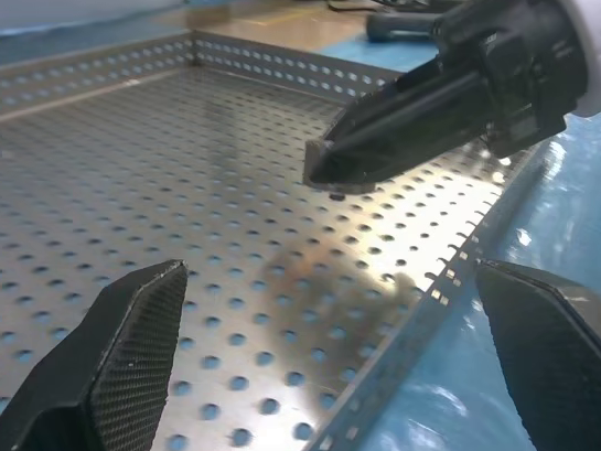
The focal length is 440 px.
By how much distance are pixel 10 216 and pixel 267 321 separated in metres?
0.17

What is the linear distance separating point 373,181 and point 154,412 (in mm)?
145

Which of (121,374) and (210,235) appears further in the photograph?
(210,235)

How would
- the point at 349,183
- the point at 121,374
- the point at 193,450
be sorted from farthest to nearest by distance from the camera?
the point at 349,183 → the point at 193,450 → the point at 121,374

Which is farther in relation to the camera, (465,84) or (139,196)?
(139,196)

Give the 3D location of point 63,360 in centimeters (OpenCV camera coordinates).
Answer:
(-3.5, 2.0, 6.3)

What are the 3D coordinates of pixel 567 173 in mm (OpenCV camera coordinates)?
(173, -34, 285)

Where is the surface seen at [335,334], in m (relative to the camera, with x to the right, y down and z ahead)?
(0.014, 0.044, 0.173)

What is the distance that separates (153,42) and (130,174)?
244mm

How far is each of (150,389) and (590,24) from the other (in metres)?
0.17

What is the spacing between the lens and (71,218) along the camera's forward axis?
24.0 centimetres

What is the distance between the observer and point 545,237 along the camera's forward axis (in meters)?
0.23

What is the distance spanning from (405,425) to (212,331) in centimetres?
8.0

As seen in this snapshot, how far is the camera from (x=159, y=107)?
398 millimetres

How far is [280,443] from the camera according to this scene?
0.13 meters

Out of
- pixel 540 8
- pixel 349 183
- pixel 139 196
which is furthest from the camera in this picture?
pixel 139 196

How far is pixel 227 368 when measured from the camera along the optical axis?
0.515 feet

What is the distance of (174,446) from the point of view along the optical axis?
130 mm

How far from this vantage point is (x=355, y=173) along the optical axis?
0.639 feet

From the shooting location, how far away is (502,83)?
15.9cm

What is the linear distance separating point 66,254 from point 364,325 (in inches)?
5.95

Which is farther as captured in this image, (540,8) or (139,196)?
(139,196)

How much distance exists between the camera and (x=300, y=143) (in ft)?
1.09
